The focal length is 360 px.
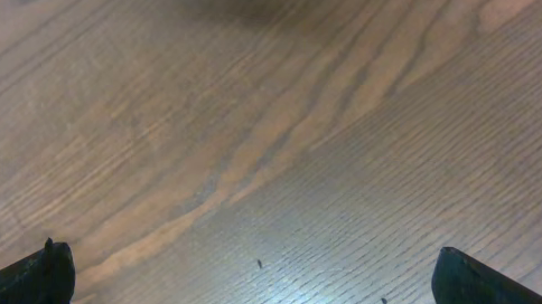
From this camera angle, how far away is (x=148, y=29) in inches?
11.41

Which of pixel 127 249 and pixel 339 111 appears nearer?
pixel 339 111

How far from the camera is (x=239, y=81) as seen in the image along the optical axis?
0.28m

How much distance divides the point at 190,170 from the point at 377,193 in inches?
5.62

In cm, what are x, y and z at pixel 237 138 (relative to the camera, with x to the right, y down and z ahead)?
(-2.6, -1.1, 28.1)

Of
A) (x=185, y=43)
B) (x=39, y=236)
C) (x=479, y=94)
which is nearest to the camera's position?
(x=479, y=94)

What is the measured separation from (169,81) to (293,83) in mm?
100

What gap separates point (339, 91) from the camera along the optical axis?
0.27 m

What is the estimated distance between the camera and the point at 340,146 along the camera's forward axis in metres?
0.27

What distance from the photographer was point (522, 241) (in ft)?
0.83

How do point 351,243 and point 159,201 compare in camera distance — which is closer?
point 351,243

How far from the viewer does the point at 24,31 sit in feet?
1.00

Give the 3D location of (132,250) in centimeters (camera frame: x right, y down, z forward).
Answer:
(-11.4, 8.1, 29.5)

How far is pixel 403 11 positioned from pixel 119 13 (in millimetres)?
225

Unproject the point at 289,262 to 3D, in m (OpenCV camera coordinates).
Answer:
(0.014, 0.083, 0.277)

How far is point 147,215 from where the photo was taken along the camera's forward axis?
29.2 centimetres

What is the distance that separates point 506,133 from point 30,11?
1.288 ft

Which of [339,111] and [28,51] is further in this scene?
[28,51]

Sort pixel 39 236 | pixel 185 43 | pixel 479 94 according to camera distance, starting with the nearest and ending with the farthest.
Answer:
pixel 479 94 < pixel 185 43 < pixel 39 236

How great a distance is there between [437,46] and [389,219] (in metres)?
0.13

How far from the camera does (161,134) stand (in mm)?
289

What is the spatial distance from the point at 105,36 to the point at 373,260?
278 mm

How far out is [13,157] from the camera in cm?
30.9
